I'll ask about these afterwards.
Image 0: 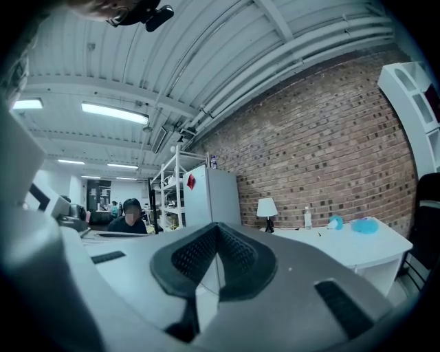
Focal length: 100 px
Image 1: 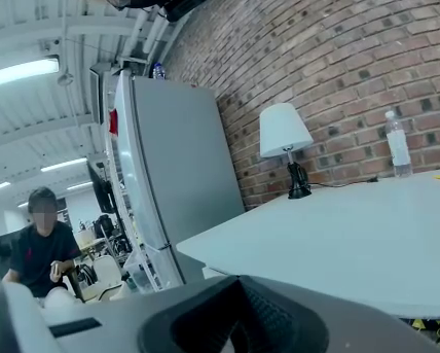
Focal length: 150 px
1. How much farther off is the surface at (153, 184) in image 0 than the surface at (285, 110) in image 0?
1.730m
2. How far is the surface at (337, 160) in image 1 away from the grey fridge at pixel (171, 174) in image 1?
0.714m
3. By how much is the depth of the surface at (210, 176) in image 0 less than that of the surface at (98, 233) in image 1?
3.171m
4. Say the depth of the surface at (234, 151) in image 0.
1.559m
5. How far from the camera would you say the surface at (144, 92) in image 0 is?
1.168m
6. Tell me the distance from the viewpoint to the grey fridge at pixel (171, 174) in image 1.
0.702m
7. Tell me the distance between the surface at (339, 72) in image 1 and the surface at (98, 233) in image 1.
6.247m
